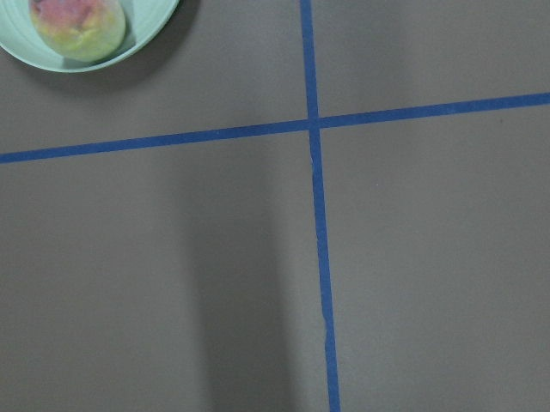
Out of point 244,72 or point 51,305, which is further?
point 51,305

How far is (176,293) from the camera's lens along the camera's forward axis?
395 mm

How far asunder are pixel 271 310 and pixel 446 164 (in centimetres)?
21.2

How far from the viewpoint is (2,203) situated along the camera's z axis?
1.362 ft

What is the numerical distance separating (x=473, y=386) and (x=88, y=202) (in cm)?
40.9

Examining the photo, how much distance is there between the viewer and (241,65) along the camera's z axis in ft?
1.24

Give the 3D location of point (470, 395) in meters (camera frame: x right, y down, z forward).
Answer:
(0.179, 0.175, 0.363)

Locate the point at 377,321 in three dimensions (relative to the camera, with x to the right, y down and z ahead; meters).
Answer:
(0.096, 0.110, 0.371)

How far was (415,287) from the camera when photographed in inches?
14.40

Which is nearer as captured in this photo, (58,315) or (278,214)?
(278,214)

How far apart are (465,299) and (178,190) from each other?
0.29 m

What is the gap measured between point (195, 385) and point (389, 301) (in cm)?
20.9

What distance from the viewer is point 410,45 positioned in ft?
1.17

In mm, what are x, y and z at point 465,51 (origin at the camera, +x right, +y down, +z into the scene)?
(169, -136, 352)

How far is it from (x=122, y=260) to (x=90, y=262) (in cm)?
3.5

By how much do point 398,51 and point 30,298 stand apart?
44.2 centimetres

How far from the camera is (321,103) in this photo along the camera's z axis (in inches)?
14.56

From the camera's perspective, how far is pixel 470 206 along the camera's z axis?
0.36 m

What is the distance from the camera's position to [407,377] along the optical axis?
14.54 inches

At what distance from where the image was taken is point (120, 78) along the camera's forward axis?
0.39 meters

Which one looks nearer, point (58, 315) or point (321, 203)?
point (321, 203)
